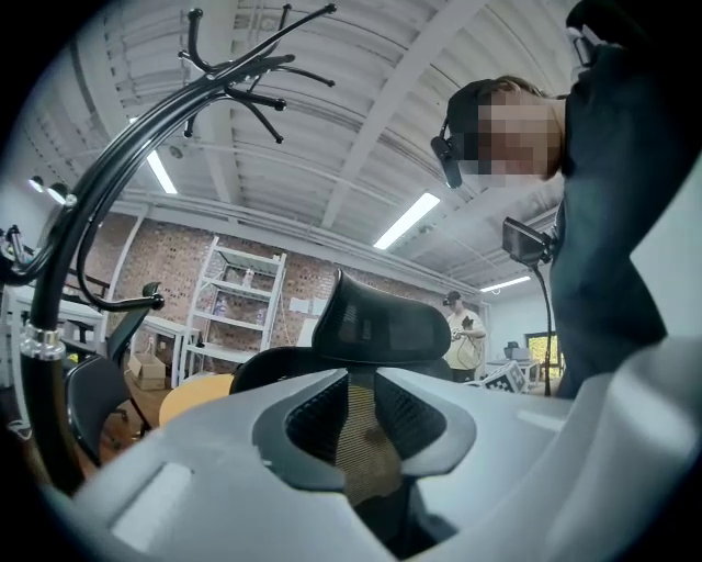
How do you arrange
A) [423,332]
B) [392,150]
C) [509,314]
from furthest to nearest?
[509,314] → [392,150] → [423,332]

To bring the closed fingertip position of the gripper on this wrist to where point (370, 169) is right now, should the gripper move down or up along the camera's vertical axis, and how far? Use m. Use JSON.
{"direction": "up", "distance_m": 1.479}

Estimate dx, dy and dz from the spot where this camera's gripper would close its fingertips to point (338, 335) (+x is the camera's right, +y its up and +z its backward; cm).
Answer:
(-3.3, -1.8, -12.3)

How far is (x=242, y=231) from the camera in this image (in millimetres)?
2539

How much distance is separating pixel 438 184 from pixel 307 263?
238.3 cm

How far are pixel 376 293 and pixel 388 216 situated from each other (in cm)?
248.0

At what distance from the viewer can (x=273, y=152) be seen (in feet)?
5.262

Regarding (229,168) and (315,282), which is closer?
(229,168)

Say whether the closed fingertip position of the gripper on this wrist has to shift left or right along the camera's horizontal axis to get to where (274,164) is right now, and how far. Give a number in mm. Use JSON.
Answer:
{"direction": "left", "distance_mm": 1092}

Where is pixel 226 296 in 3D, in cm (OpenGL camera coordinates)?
(-202.0, -17.4, -220.7)

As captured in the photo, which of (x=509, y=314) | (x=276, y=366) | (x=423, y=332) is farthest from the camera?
(x=509, y=314)

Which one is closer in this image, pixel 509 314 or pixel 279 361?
pixel 279 361

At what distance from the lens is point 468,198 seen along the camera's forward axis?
1.896 m

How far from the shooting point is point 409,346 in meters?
0.338

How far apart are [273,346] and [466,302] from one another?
15.438 feet

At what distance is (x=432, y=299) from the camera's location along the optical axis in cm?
397.6

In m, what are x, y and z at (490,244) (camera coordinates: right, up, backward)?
(2.565, 0.793, -2.607)

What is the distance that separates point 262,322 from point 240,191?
218.4 centimetres

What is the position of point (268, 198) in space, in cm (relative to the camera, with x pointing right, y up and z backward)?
(-146.2, 146.2, -239.1)

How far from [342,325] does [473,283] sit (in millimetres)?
5055

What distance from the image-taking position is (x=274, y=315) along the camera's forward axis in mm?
2425

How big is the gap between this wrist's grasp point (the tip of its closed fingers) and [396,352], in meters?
0.236

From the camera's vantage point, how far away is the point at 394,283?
11.744 feet

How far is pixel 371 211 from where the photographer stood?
7.947ft

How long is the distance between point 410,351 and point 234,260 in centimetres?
274.2

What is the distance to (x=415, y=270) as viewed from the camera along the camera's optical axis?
326.5cm

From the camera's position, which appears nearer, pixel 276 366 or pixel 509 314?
pixel 276 366
